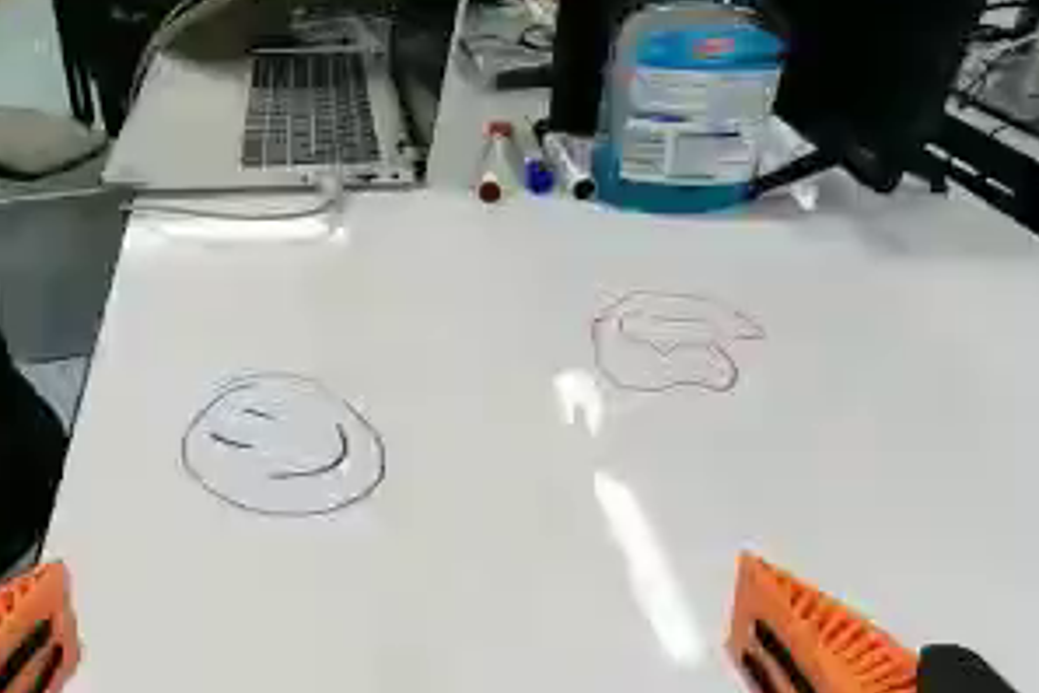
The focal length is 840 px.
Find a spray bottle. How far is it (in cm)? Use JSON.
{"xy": [687, 106], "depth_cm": 53.0}
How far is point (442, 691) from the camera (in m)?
0.282
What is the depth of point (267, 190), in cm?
59.3
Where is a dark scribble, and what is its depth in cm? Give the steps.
Pixel: (285, 442)
Edge pixels: (183, 444), (383, 444)
Span in pixels = 383 - 183 = 200 px
Actual span: about 9.0 cm
Distance from the camera = focal length * actual span / span in pixels = 840 * 9.0 / 200 = 37.8 cm
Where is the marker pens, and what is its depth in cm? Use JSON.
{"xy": [540, 169], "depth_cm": 59.9}
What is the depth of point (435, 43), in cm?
57.5
